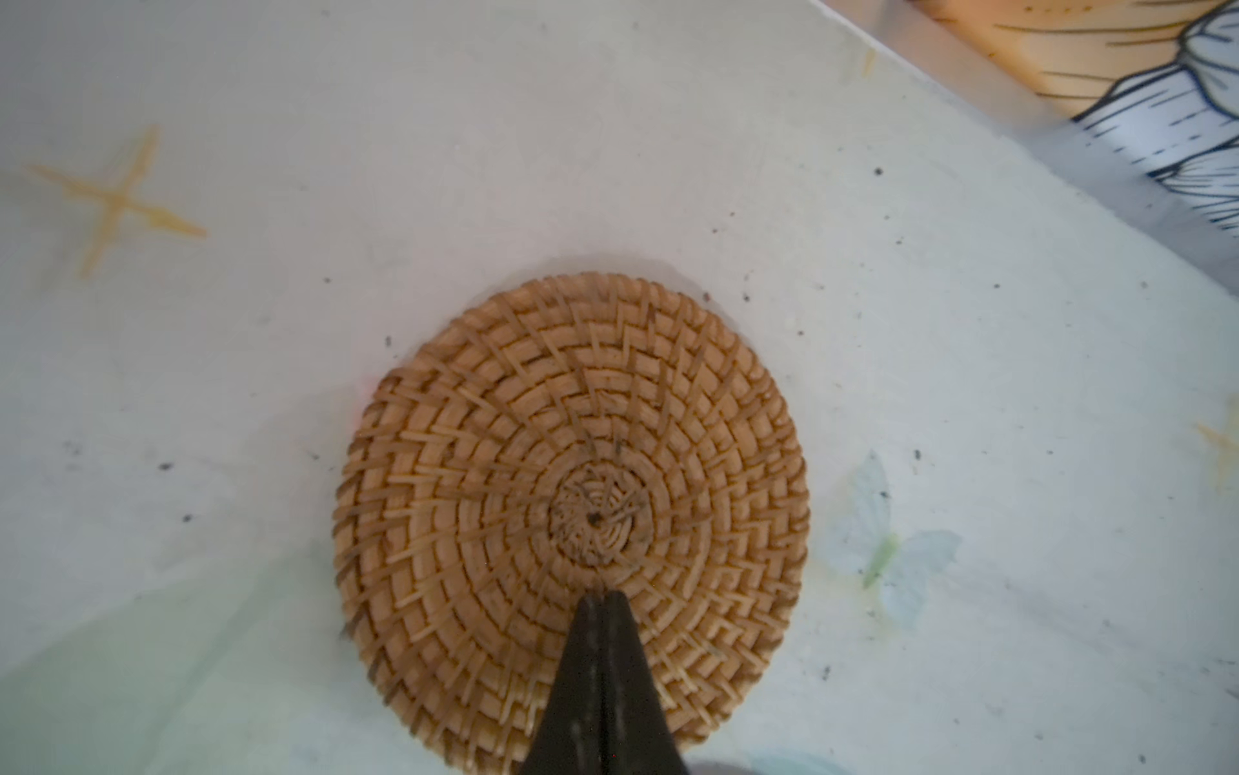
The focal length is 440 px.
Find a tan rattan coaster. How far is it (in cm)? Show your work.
Location: (574, 453)
Opposite edges: (335, 552), (804, 486)
Apparent span = sqrt((804 - 335)**2 + (552 - 486)**2) = 474 px
Physical span ~ 10.6 cm
Distance = focal length * physical span / apparent span = 440 * 10.6 / 474 = 9.8 cm
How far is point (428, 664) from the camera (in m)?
0.089
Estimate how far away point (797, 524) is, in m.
0.107
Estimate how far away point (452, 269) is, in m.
0.099
